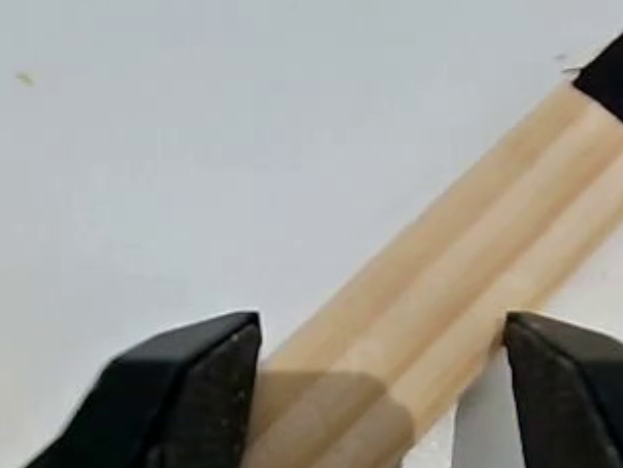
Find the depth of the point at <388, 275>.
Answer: 9.8 cm from the camera.
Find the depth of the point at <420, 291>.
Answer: 9.6 cm from the camera.
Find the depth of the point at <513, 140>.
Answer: 10.5 cm from the camera.
